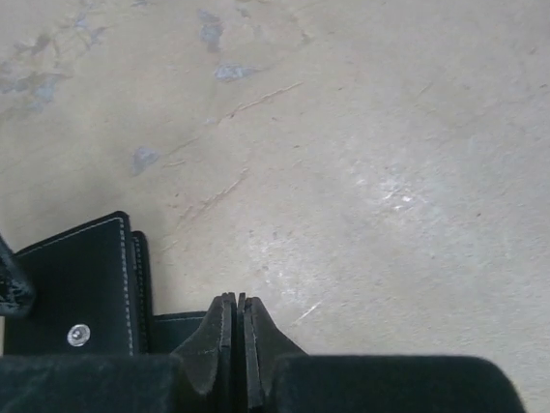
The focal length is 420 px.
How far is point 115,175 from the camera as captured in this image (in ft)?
0.75

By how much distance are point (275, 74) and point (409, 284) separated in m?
0.13

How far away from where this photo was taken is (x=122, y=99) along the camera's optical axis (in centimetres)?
25.5

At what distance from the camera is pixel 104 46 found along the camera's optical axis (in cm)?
28.2

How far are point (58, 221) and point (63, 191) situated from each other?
0.02 meters

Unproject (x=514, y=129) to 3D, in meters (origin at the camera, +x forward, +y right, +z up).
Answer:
(0.187, 0.102, 0.033)

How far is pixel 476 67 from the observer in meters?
0.20

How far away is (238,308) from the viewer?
13.2 centimetres

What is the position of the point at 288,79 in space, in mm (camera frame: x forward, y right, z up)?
(229, 7, 68)

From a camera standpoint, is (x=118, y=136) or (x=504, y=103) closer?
(x=504, y=103)

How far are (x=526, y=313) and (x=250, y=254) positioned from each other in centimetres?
10.8

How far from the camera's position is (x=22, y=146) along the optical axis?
0.26m

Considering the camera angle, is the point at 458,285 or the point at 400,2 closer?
the point at 458,285

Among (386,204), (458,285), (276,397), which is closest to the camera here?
(276,397)

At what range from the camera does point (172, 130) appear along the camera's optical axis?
0.23 m

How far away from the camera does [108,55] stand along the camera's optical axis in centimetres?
27.7

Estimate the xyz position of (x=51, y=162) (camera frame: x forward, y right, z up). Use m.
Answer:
(0.247, -0.137, 0.027)

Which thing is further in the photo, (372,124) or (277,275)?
(372,124)

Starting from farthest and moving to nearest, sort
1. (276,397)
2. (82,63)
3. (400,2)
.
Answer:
(82,63), (400,2), (276,397)

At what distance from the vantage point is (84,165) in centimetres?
23.9

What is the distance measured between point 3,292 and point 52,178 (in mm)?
95

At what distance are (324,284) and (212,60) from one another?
152 millimetres

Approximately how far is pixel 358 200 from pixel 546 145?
0.08 m
